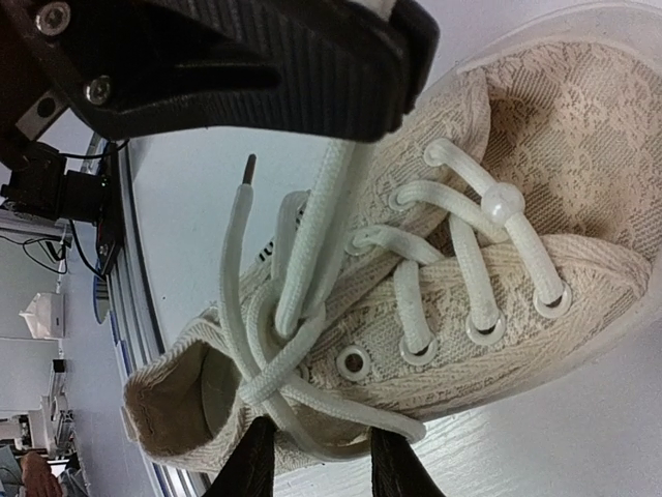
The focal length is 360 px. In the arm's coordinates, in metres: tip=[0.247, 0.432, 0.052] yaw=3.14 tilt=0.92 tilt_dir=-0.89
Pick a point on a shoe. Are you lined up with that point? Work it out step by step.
Shoe: pixel (534, 144)
Going straight down, the gripper lands at: (331, 428)
Offset right in the image: about 0.061 m
Offset up in the image: about 0.076 m
Image right, in the arm's axes = (cos(yaw), sin(yaw)) = (cos(3.14), sin(3.14)) = (-1.000, 0.002)
Image up, in the arm's axes = (-sin(yaw), cos(yaw)) = (-0.002, -1.000)
Move = offset right * image right + offset up * image up = 0.061 * (-1.000, 0.002) + 0.076 * (-0.002, -1.000) = (-0.061, -0.076) m
Target = tip + move = (0.247, 0.432) + (-0.061, -0.076) = (0.186, 0.356) m
Length of the move = sqrt((-0.061)^2 + (-0.076)^2) = 0.097 m
Lined up (within 0.02 m)? 0.097 >= 0.02, so no
